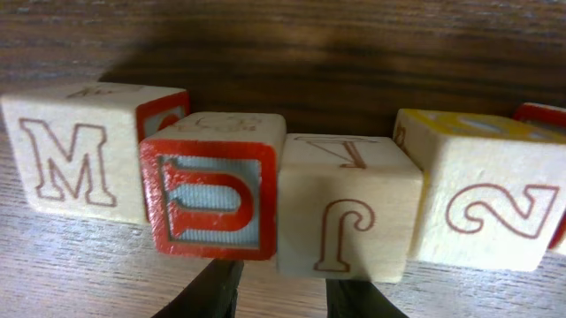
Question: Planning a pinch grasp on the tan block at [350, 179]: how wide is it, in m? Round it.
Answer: About 0.03 metres

